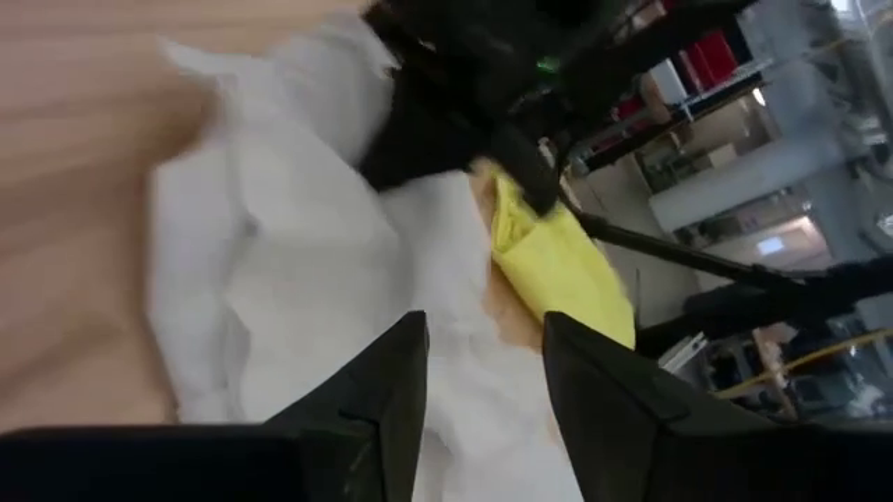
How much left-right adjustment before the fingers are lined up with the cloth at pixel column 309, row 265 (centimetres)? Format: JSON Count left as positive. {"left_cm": 8.7}
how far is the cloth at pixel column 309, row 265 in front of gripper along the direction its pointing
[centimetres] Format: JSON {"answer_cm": 13.1}
